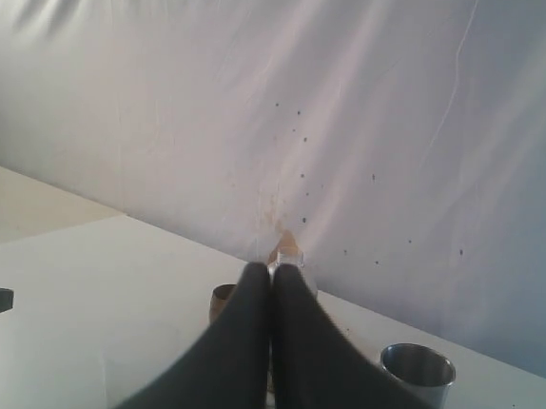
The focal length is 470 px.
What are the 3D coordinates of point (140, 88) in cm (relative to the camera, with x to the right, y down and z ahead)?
(-33.4, -29.1, 117.0)

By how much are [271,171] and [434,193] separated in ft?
1.145

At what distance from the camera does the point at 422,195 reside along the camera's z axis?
87.3 cm

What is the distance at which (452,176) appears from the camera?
2.733 feet

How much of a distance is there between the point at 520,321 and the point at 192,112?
31.39 inches

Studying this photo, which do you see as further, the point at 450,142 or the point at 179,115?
the point at 179,115

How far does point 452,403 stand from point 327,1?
70.4cm

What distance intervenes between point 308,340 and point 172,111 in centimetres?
111.6

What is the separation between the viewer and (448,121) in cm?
81.0

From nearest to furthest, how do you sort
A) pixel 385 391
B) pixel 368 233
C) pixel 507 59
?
pixel 385 391
pixel 507 59
pixel 368 233

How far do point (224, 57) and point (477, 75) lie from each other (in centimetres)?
51.8

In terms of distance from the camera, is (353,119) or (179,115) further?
(179,115)

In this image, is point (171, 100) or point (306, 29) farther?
point (171, 100)

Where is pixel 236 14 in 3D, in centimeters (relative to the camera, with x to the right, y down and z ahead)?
(-7.7, -39.7, 96.9)

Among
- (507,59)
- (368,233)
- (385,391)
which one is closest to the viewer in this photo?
(385,391)

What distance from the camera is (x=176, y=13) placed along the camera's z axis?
1.049 meters

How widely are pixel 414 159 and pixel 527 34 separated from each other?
0.861ft

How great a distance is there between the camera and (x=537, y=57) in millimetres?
714

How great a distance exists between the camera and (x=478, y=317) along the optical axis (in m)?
0.862

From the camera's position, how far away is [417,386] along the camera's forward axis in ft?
1.823

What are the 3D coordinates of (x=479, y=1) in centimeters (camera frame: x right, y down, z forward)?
(32.3, -31.8, 73.2)

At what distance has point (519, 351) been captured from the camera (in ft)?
2.729

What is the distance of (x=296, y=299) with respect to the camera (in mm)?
98
